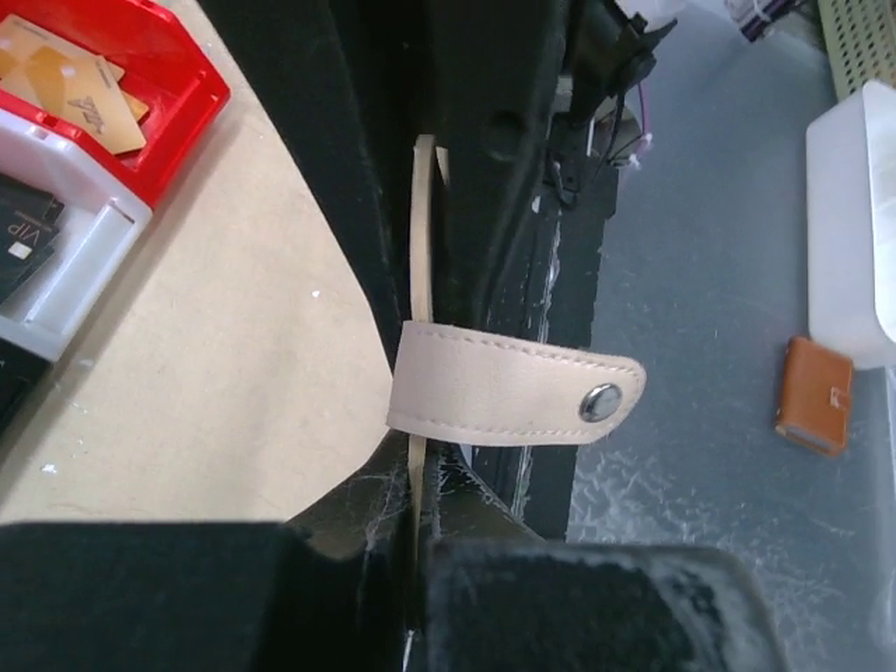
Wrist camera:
Query: From the image, estimate how long the snap strap really is.
Result: Around 4.9 centimetres long.
Query: Estimate the snap strap's real width, not how big it looks in the image.
Result: That'd be about 2.0 centimetres.
Query: Compare the depth of the snap strap and the red bin at (175, 105); which is closer to the camera?
Result: Pretty sure it's the snap strap.
Query: What is the depth value of the white bin at (77, 259)?
Result: Around 34.4 centimetres.
